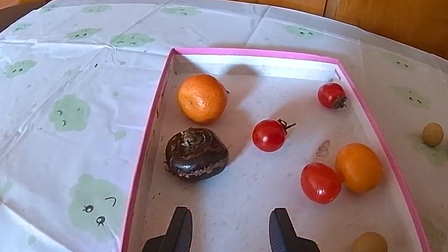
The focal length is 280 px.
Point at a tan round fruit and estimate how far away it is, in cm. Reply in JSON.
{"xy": [369, 249], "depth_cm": 15.1}
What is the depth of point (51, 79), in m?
0.30
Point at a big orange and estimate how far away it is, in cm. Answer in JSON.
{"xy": [202, 97], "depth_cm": 21.8}
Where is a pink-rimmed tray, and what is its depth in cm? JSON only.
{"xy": [384, 152], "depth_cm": 20.1}
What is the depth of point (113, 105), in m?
0.26
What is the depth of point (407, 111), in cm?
29.1
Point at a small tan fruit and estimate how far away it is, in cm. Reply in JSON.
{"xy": [432, 134], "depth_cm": 24.4}
